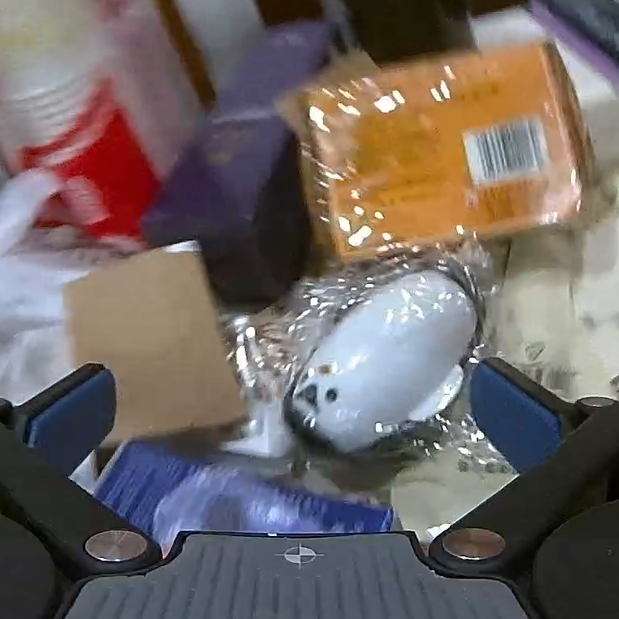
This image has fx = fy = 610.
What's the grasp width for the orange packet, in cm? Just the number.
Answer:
7.4
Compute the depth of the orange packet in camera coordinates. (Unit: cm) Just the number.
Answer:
23.9
